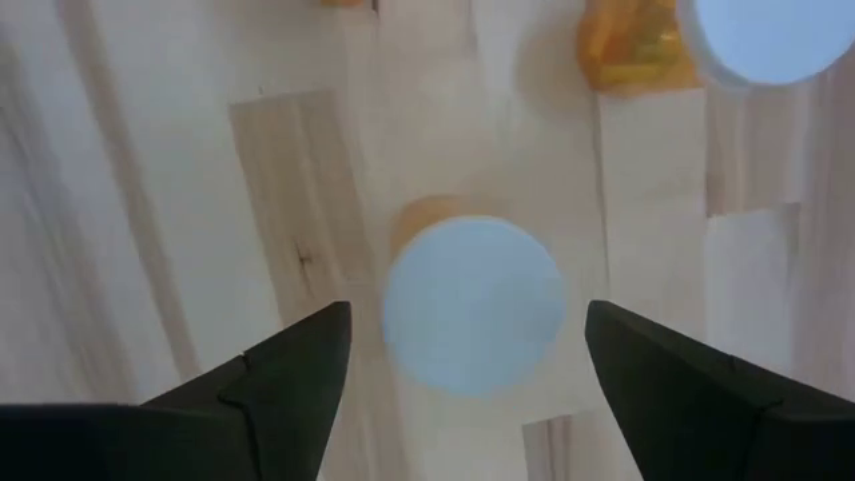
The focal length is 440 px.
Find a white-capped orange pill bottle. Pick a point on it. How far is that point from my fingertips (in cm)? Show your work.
Where the fingertips would meet: pixel (471, 316), depth ≈ 10.9 cm
White-capped orange pill bottle: pixel (470, 306), depth ≈ 10.3 cm
Forward = object depth − fingertip depth = 10.3 − 10.9 = -0.6 cm
Right of the fingertips ≈ -0.1 cm
Down from the fingertips ≈ -0.3 cm
Straight-line distance = √(forward² + right² + down²) = √((-0.6)² + (-0.1)² + (-0.3)²) = 0.7 cm
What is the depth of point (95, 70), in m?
0.142
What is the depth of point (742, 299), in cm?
19.0
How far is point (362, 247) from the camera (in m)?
0.166
